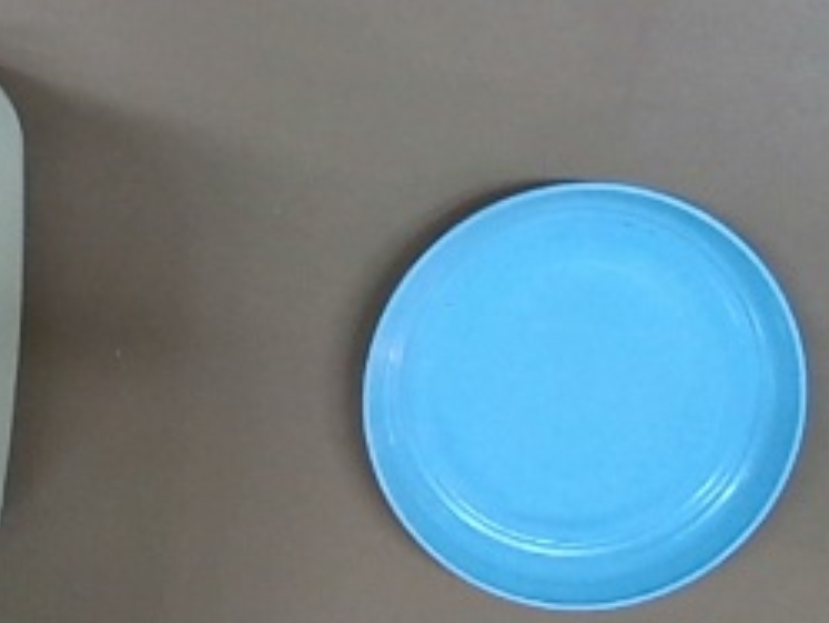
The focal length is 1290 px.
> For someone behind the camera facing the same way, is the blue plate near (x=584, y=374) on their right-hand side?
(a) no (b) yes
b
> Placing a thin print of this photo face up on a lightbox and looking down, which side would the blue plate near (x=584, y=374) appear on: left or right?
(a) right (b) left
a
